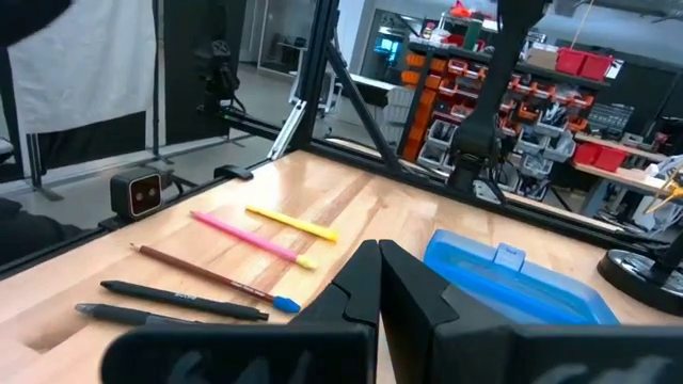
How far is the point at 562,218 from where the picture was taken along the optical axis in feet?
2.23

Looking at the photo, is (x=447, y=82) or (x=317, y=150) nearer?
(x=317, y=150)

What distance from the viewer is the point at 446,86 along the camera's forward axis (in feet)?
7.47

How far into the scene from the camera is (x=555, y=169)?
204.0 centimetres

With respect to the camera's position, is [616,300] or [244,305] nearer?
[244,305]

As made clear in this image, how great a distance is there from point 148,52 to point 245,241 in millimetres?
2258

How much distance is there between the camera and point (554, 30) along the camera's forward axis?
152.31 inches

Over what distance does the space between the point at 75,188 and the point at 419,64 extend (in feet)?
7.43

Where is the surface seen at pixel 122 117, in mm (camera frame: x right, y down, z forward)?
(-1407, -484, 2189)

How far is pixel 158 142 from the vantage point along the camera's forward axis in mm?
2491

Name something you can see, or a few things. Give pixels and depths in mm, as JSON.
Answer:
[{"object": "box", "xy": [523, 280], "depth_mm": 458}]

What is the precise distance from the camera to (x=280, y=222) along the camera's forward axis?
462 millimetres

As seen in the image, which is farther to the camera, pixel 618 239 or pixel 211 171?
pixel 211 171

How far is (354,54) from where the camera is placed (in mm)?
4586

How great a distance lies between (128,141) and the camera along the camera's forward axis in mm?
2297

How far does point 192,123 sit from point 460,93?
2017 millimetres

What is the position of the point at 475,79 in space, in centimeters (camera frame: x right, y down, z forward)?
(83.5, -72.0, 216.9)

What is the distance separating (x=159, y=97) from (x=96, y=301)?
8.040ft
